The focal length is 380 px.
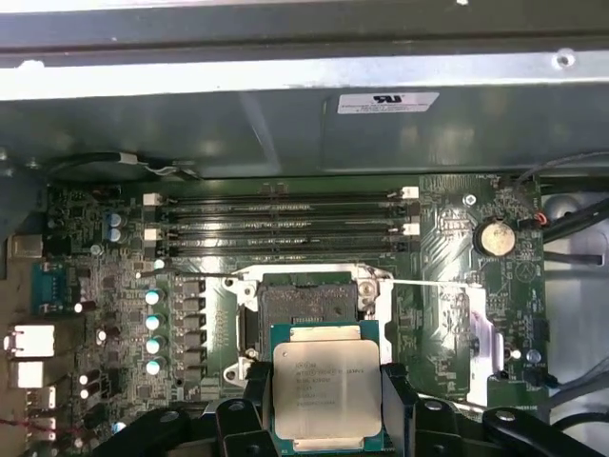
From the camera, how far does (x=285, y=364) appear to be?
15.3 cm

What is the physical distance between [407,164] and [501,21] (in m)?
0.137

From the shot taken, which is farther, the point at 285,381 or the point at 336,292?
the point at 336,292

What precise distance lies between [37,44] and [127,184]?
0.161 meters

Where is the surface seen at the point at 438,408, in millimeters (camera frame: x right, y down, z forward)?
(40, 51, 109)

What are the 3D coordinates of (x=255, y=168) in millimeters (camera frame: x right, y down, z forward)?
(-26, -36, 213)

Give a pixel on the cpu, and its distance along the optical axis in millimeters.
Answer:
(324, 381), 152 millimeters

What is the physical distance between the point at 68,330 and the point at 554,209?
309 mm

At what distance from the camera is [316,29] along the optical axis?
8.1 centimetres

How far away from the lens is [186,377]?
0.227 m

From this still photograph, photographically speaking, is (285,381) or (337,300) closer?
(285,381)

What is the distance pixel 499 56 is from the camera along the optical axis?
0.081 meters

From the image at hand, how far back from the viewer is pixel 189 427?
0.349ft

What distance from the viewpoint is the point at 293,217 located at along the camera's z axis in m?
0.230

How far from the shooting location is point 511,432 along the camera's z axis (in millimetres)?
100

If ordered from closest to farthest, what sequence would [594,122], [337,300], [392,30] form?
1. [392,30]
2. [594,122]
3. [337,300]

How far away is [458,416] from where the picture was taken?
0.112 m
